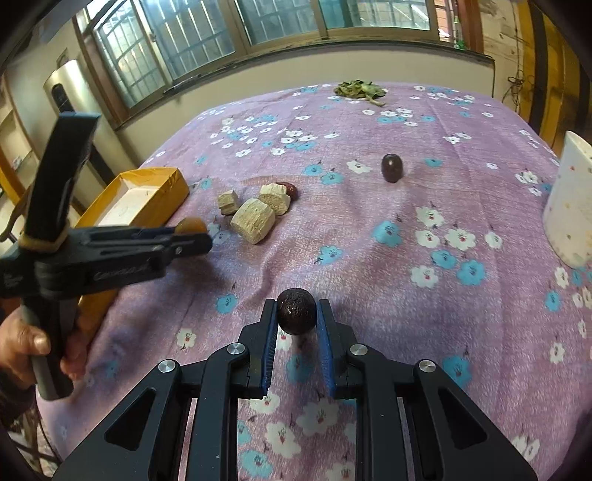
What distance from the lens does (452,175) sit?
0.623 ft

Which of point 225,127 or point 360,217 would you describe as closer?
point 360,217

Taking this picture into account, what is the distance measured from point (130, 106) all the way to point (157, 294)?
85.31 inches

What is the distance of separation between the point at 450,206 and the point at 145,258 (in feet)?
0.779

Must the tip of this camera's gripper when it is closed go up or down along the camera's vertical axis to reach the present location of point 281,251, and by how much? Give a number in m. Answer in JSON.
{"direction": "up", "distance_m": 0.033}

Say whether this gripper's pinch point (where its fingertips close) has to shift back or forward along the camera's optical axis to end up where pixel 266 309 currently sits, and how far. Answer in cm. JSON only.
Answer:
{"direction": "back", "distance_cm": 2.2}

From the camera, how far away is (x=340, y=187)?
212mm

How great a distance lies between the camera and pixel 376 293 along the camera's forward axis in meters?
0.143

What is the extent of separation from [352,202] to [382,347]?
12.5cm

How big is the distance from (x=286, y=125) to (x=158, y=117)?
1.546m

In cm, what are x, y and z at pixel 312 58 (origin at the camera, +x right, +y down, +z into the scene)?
(8.9, -94.5, 85.1)

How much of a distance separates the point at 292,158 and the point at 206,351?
0.756 ft

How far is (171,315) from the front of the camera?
0.170 m

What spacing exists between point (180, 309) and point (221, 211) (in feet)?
0.343

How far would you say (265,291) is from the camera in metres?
0.164

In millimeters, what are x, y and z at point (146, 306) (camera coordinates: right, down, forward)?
(-144, 58, 183)

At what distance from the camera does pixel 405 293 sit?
0.137 m

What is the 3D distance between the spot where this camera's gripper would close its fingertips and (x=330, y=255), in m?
0.057

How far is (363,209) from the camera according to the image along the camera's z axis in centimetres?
18.9

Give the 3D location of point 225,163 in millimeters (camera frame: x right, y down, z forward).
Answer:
(-101, -123, 311)

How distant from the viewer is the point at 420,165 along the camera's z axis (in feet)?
0.686

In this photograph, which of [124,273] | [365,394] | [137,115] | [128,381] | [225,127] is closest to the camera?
[365,394]

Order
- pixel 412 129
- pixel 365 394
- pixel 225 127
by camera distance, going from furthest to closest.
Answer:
1. pixel 225 127
2. pixel 412 129
3. pixel 365 394

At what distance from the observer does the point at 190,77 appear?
103.2cm

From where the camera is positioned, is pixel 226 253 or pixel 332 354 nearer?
pixel 332 354

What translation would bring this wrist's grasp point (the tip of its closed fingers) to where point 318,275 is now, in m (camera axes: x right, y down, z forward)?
(0.016, -0.016, 0.032)

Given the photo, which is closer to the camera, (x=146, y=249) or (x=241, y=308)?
(x=146, y=249)
